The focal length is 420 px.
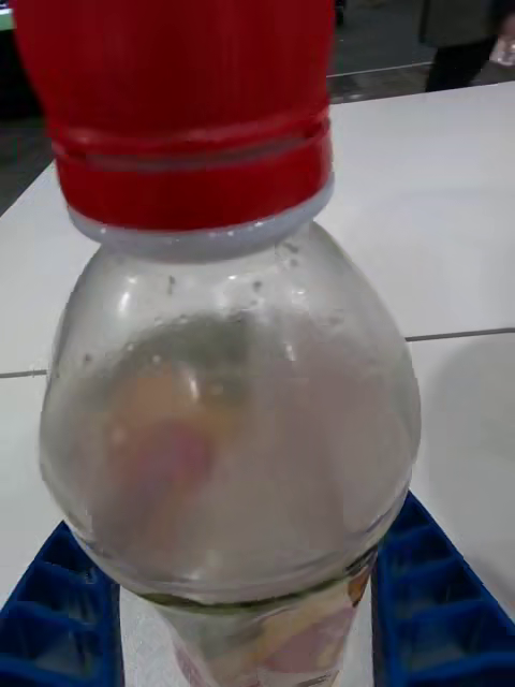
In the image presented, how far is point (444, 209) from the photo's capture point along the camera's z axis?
1.360ft

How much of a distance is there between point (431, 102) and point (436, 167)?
0.265 m

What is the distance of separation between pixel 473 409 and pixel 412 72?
369.2cm

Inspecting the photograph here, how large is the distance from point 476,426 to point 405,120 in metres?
0.547

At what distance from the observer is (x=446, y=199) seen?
0.430m

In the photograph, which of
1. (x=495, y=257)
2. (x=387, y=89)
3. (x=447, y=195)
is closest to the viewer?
(x=495, y=257)

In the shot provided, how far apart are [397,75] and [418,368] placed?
3.590 meters

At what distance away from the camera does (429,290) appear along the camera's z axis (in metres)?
0.329

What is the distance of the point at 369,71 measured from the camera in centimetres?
323.7

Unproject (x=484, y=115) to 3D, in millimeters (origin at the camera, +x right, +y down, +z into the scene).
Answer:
(323, -326, 590)

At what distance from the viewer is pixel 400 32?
389.9 centimetres

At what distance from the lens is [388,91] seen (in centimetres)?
282.9

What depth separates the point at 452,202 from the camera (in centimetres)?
42.3

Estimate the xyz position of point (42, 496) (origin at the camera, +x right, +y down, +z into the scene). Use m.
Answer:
(-0.121, 0.085, 0.237)

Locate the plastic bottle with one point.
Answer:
[230, 429]

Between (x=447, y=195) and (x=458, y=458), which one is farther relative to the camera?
(x=447, y=195)

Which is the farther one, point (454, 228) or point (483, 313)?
point (454, 228)

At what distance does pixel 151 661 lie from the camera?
17.4cm
